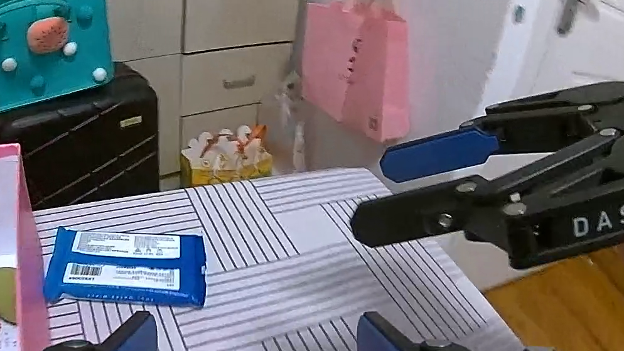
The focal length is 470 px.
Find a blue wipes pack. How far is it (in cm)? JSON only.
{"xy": [125, 267], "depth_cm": 35.0}
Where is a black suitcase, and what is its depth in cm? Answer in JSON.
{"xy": [84, 138], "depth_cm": 87.7}
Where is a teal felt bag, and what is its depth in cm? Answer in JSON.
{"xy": [34, 50], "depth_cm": 73.1}
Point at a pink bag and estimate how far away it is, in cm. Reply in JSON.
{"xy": [363, 75], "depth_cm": 94.0}
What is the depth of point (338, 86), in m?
1.023
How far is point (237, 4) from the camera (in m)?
1.110
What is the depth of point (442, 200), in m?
0.146
